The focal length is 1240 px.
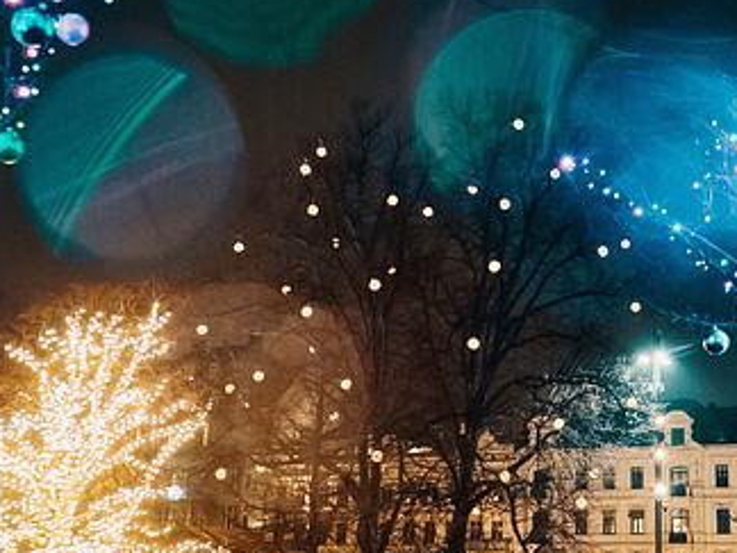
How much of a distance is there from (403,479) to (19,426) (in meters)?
9.94

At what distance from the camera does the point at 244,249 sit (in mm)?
32018

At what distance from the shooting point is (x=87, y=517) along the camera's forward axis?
1173 inches

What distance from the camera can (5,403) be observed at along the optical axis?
34421mm

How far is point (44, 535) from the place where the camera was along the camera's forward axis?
95.3ft

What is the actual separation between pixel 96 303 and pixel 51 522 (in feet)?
20.8

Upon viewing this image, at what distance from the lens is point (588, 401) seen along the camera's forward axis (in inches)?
1303

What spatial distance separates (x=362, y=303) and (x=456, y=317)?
2.75m

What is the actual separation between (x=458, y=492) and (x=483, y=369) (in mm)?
3356

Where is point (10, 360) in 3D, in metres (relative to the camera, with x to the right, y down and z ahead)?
(-9.71, 2.28, 35.47)

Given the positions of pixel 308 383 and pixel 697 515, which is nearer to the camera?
pixel 308 383

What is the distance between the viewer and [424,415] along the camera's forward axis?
3161cm

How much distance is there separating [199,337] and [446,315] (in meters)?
6.44

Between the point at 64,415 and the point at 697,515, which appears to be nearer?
the point at 64,415

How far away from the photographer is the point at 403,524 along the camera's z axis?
36.0 metres

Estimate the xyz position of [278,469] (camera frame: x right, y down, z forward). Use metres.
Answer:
(-2.21, 4.87, 31.98)

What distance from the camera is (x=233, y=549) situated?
31.7 metres

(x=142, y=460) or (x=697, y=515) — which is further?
(x=697, y=515)

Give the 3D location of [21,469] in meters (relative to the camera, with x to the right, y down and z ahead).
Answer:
(-7.64, 4.28, 28.91)

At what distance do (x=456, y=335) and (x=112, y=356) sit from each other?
28.8 ft

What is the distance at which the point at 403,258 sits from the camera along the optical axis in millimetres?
32502
